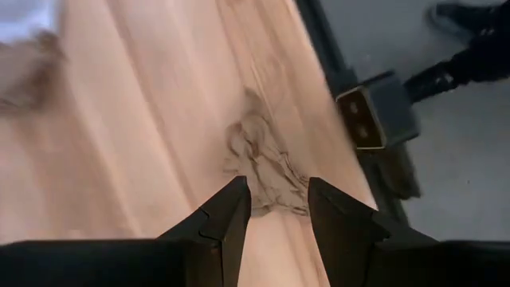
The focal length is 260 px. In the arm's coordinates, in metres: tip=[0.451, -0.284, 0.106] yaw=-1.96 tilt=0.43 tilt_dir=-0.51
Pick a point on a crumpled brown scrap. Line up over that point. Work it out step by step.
Crumpled brown scrap: at (267, 166)
Where the gripper would land: (264, 179)
Offset right in the picture ≈ 0.003 m
Offset up in the picture ≈ 0.010 m
Picture right, in the arm's axes = (cos(yaw), sin(yaw)) = (cos(-1.96), sin(-1.96)) = (-0.379, -0.925)
Picture up, in the arm's axes = (-sin(yaw), cos(yaw)) = (0.925, -0.379)
Move = offset right × picture right + offset up × picture up = 0.003 × (-0.379, -0.925) + 0.010 × (0.925, -0.379) = (0.008, -0.007) m
Goal = tip + move = (0.451, -0.284) + (0.008, -0.007) = (0.459, -0.291) m
Length of the move = √(0.008² + (-0.007)²) = 0.011 m
Lined up already (within 0.02 m)? 0.011 < 0.02, so yes
